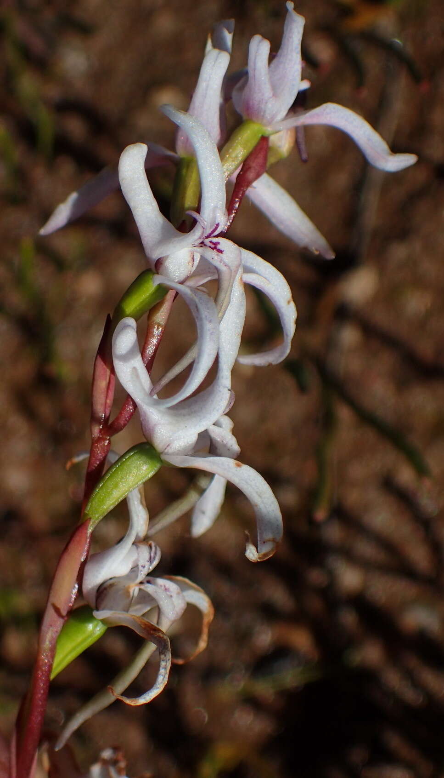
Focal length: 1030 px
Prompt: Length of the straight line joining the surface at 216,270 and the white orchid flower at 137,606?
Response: 0.032 m.

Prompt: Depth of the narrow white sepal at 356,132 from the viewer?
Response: 0.097 m.

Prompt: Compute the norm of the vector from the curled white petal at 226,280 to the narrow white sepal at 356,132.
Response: 0.023 m.

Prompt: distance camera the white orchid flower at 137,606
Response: 0.095 m.

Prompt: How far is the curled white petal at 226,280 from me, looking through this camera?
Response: 0.085 m.

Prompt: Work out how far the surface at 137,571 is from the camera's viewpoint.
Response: 0.094 m.

